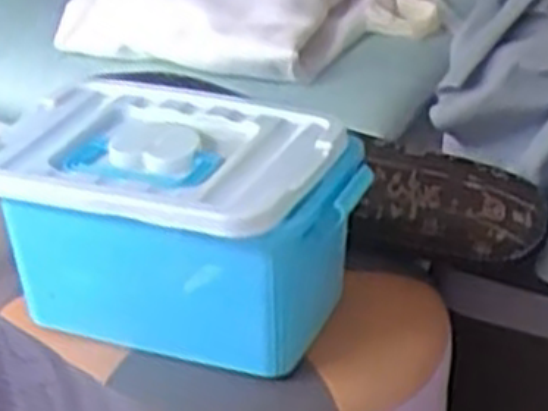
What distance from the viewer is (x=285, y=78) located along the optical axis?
102.0cm

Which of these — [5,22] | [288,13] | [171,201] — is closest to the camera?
[171,201]

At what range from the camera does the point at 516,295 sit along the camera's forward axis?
987mm

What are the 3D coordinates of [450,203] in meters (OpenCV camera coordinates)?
(0.143, -0.002, 0.865)

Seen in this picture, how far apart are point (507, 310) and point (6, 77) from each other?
576 millimetres

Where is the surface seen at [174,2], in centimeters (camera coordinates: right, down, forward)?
(-9.8, -20.0, 106.8)

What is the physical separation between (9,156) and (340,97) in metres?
0.353

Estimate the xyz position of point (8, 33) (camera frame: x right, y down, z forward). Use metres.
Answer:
(-0.292, -0.189, 1.197)

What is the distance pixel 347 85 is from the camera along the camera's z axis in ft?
3.330

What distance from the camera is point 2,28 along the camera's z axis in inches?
47.27

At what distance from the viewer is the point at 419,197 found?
87.8 centimetres

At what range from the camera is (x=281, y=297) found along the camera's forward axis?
70.6 cm

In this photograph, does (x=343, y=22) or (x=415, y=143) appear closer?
(x=415, y=143)

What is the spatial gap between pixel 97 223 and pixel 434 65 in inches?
16.85

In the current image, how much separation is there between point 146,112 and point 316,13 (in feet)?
0.954

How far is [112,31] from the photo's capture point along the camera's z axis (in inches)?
43.24

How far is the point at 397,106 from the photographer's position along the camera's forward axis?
98.6 cm

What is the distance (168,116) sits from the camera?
2.678 ft

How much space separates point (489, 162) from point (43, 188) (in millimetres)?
385

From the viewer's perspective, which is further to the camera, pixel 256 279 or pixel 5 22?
pixel 5 22

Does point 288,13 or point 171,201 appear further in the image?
point 288,13

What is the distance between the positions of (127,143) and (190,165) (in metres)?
0.075

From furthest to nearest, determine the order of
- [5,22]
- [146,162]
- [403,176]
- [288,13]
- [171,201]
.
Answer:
1. [5,22]
2. [288,13]
3. [403,176]
4. [146,162]
5. [171,201]
